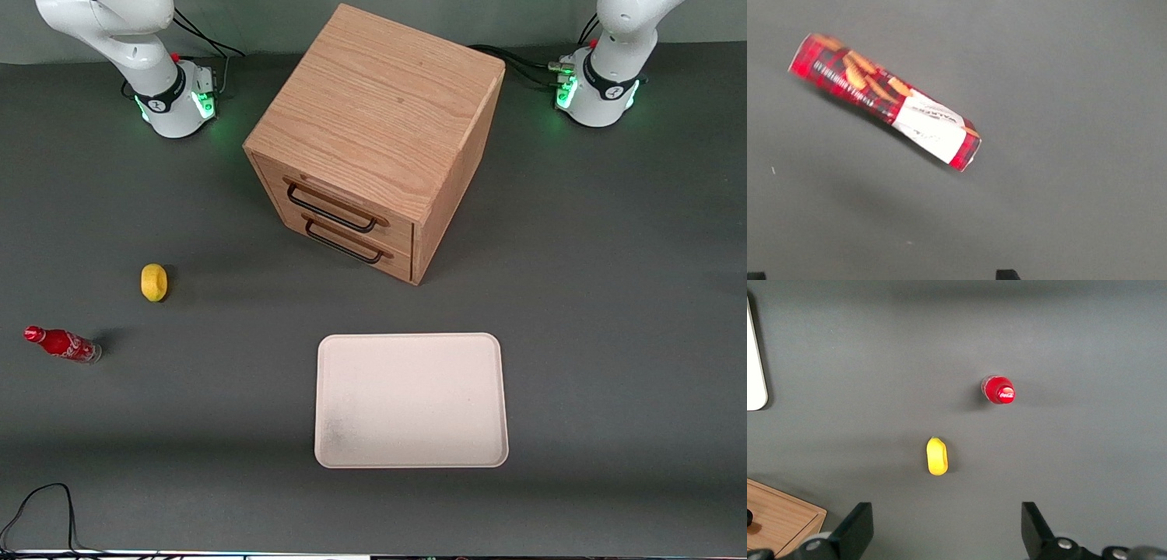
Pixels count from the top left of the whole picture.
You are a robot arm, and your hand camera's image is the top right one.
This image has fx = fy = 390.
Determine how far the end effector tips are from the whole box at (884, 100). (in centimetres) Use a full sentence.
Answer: The whole box at (884, 100) is located 26.6 cm from the end effector's fingertips.
